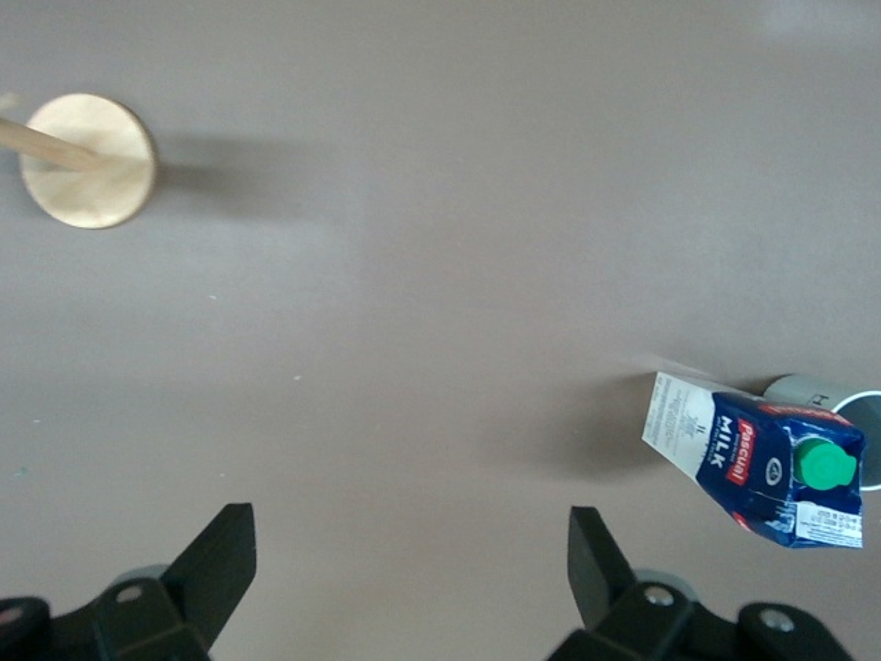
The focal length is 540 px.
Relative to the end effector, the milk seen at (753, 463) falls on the right.
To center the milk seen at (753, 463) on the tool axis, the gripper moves 22 cm right and 4 cm down.
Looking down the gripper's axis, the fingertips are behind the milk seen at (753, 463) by 19 cm.
